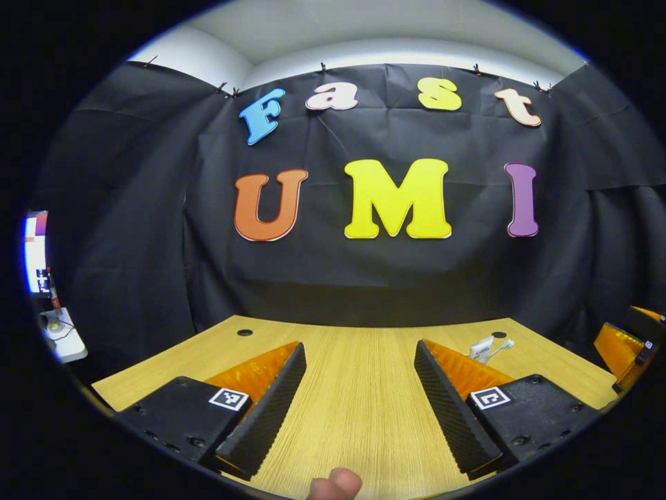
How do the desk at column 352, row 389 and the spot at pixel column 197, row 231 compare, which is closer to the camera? The desk at column 352, row 389
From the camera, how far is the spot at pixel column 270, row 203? 64.0 cm
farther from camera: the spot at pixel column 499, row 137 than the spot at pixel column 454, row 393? Yes
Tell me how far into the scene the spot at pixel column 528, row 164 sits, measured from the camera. 42.0 cm
